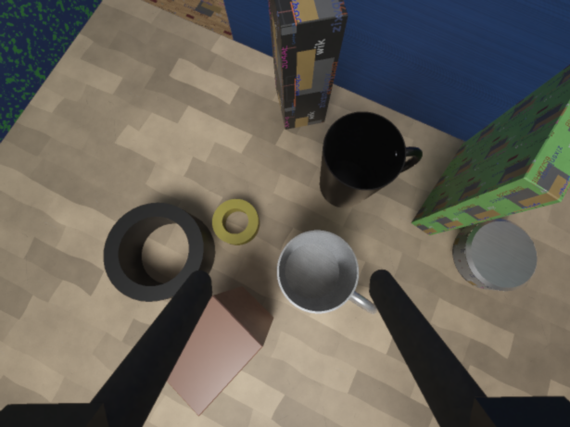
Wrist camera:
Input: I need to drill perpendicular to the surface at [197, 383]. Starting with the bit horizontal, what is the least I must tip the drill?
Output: 90°
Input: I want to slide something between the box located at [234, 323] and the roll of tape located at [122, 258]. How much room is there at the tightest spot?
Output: 39 mm
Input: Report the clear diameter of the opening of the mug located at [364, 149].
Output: 78 mm
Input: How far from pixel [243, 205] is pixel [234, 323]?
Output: 165 mm
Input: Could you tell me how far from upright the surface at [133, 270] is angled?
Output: 0°
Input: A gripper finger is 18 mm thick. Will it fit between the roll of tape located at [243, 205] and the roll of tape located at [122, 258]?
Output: No
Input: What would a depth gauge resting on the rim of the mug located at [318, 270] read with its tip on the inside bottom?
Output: 79 mm
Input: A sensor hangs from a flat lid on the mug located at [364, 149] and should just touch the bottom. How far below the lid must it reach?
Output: 104 mm
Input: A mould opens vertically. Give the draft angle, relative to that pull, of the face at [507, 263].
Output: 90°
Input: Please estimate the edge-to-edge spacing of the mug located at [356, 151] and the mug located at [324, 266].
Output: 44 mm
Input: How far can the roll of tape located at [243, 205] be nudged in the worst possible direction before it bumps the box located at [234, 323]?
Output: 51 mm
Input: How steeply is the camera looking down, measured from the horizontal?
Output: 78°
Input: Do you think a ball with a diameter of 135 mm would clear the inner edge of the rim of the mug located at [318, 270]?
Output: No
